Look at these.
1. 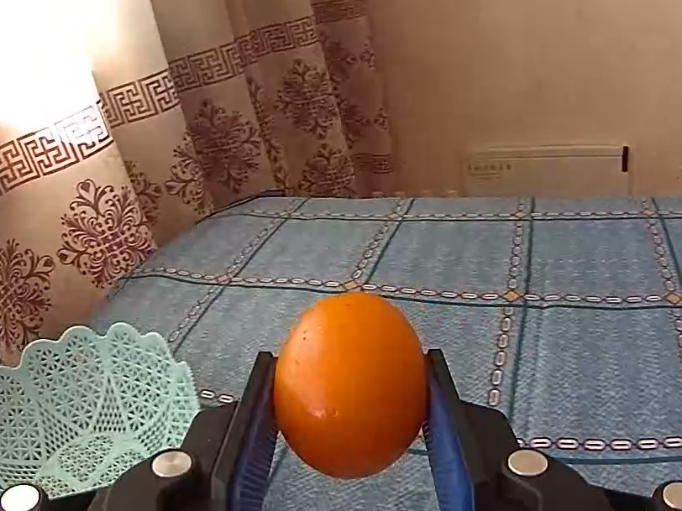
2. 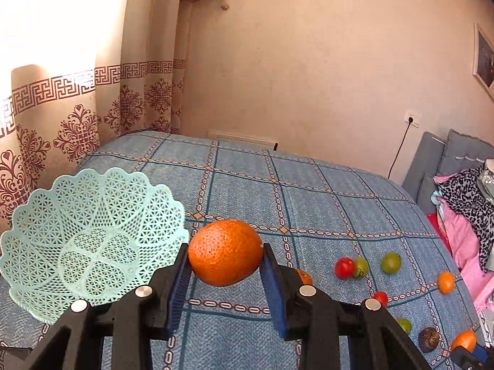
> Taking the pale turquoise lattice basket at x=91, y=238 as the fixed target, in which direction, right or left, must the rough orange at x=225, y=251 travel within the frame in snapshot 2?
left
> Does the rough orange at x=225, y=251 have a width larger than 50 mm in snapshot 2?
no
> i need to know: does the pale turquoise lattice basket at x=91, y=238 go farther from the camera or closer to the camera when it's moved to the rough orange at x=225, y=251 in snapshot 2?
closer
